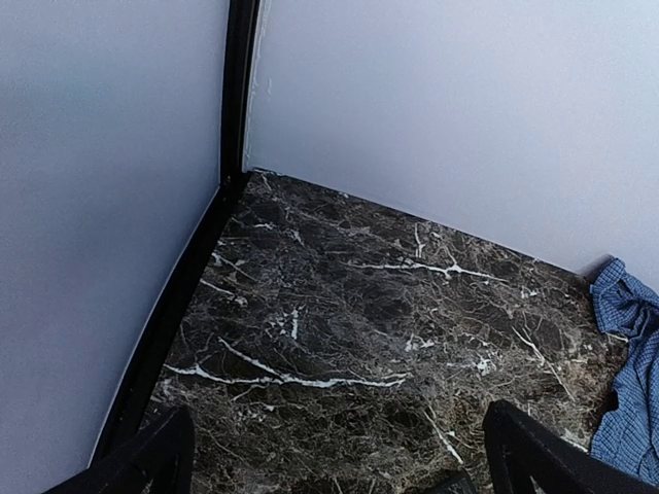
Along the viewing direction, how far away is the spot at pixel column 163, row 40? I need it in centimeters.
Answer:
26.3 centimeters.
The spot at pixel column 612, row 354 is how far from the camera? I need it in centimeters.
Answer:
49.2 centimeters.
Work out how far the spot at pixel column 334, row 466 is from the camera's viewpoint. I need it in centimeters.
Answer:
6.7 centimeters.
